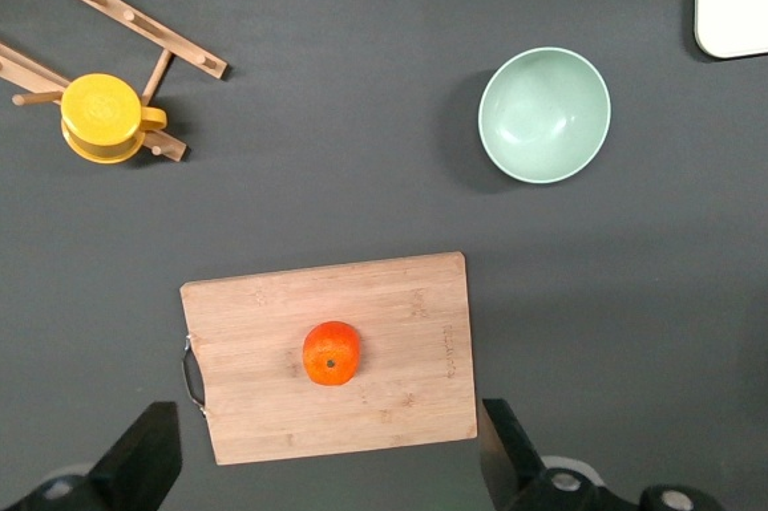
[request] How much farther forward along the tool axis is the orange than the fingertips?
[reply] Roughly 385 millimeters ahead of the tips.
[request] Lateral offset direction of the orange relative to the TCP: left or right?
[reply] Confirmed: left.
